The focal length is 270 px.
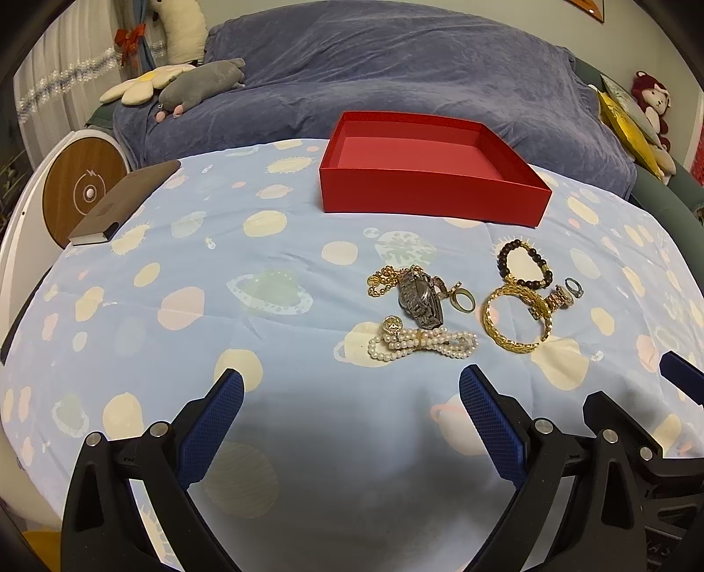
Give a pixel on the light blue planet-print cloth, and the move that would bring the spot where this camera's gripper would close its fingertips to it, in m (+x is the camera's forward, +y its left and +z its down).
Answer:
(185,308), offset (0.062, 0.137, -0.024)

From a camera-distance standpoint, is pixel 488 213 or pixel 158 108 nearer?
pixel 488 213

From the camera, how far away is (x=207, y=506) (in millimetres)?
104

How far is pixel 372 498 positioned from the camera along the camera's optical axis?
0.115m

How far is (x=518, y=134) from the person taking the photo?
0.667m

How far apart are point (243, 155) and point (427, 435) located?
0.450m

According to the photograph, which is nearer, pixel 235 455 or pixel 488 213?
pixel 235 455

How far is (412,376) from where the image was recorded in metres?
0.160

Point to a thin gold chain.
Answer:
[381, 280]

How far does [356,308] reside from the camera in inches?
7.57

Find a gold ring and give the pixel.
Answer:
(462, 302)

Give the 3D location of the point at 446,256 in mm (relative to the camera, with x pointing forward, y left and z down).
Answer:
(225, -81, -34)

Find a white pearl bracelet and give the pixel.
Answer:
(423, 343)

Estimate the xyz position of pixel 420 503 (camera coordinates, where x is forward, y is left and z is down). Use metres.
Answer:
(0.111, -0.036, 0.110)

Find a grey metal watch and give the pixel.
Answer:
(420, 302)

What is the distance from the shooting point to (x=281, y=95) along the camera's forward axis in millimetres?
726

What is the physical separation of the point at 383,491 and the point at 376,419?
0.043 m

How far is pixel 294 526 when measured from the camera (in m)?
0.103

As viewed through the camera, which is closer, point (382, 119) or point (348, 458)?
point (348, 458)

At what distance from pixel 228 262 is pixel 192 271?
3.6 cm

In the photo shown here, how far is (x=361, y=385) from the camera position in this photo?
0.157 m

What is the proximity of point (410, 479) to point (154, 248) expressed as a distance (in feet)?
1.054
